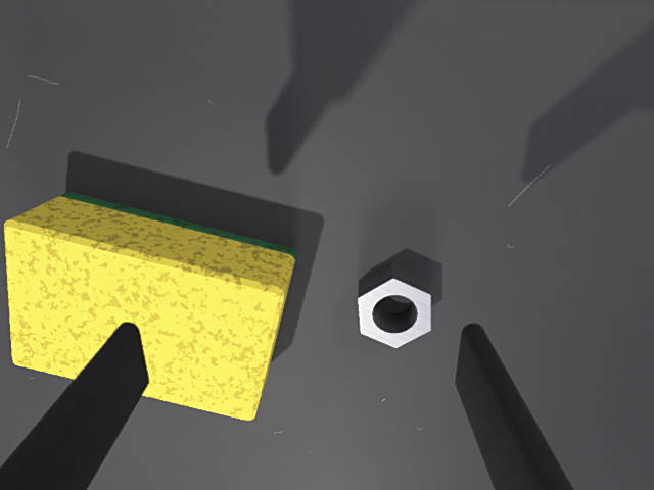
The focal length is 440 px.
In the gripper's forward direction, the gap from the tips to point x=623, y=344 measures 0.08 m.
For the fingertips to be even with the nut at x=399, y=322, the arm must advance 0.08 m.
To point right at point x=553, y=379, I need to shift 0.12 m to the right and 0.07 m down.
Getting the fingertips onto point x=611, y=217 requires moving 0.13 m to the right, 0.02 m up and 0.08 m forward.
Measured at the fingertips, my distance to the sponge at x=150, y=283 is 0.08 m.
Along the gripper's pointing direction, point x=553, y=379 lies ahead of the fingertips by 0.08 m.
